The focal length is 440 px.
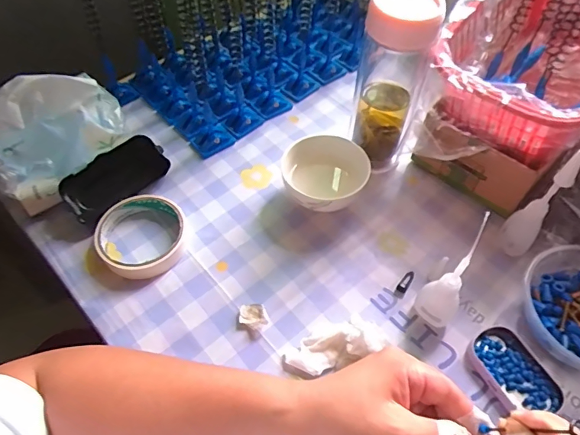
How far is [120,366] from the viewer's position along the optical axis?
317 mm

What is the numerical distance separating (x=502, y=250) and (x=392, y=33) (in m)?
0.236

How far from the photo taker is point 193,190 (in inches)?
19.15

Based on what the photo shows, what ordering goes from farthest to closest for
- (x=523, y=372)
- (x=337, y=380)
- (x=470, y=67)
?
(x=470, y=67)
(x=523, y=372)
(x=337, y=380)

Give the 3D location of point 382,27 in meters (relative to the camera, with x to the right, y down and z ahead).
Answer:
(0.079, -0.163, 0.386)

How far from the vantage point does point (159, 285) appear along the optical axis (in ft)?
1.372

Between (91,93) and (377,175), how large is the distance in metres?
0.319

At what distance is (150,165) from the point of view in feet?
1.566

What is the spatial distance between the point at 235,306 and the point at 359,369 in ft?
0.486

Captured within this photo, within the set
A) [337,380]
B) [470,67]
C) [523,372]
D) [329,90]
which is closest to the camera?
[337,380]

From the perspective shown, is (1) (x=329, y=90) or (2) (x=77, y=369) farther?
(1) (x=329, y=90)

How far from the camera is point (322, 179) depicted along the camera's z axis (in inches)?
19.14

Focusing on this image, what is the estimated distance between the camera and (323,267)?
1.430 feet

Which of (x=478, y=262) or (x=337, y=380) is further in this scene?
(x=478, y=262)

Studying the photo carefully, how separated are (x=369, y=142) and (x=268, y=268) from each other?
17.7 centimetres

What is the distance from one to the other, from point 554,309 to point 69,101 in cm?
50.1

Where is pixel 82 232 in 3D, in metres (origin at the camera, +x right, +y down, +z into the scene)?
(-0.211, 0.015, 0.450)

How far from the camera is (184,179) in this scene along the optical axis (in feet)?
1.619

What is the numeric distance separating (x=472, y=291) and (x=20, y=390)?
0.379 m

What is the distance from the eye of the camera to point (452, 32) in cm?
41.6

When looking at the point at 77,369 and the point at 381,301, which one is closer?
the point at 77,369

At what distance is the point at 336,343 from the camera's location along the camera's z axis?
37.7cm

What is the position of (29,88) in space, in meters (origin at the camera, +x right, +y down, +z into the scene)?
(-0.259, -0.127, 0.441)
